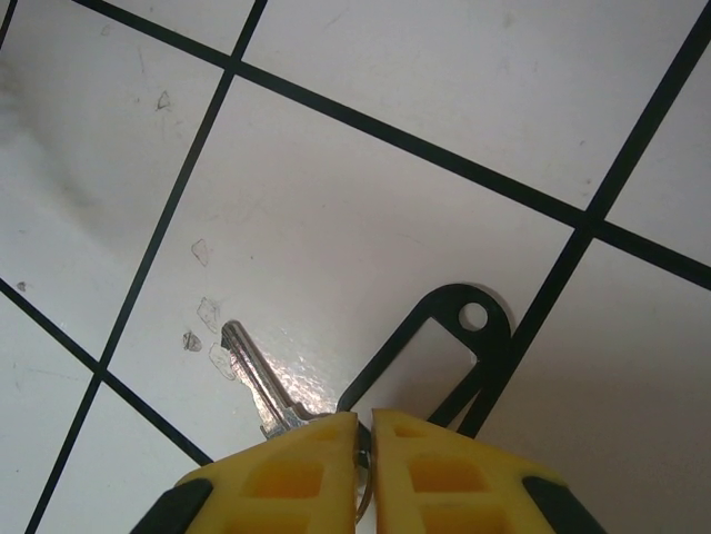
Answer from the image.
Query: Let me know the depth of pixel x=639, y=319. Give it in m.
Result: About 0.09 m
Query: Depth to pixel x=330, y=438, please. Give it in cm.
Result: About 8 cm
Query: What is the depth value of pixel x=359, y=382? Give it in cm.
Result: About 11 cm
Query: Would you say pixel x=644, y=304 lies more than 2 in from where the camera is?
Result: Yes
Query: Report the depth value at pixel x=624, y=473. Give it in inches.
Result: About 3 in
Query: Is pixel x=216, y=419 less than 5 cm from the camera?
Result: No
